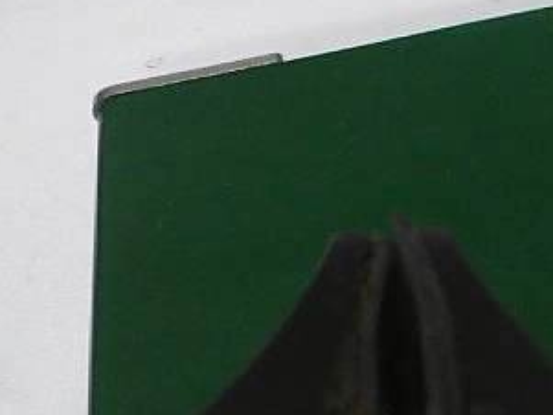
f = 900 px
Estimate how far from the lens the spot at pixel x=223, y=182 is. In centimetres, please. 35.0 cm
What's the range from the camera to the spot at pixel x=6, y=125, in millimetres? 474 mm
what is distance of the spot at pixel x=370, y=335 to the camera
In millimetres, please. 86 mm
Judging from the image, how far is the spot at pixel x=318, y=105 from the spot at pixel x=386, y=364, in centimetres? 26.2 cm
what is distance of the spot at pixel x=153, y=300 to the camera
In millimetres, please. 333 mm
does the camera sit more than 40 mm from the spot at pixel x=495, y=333 yep
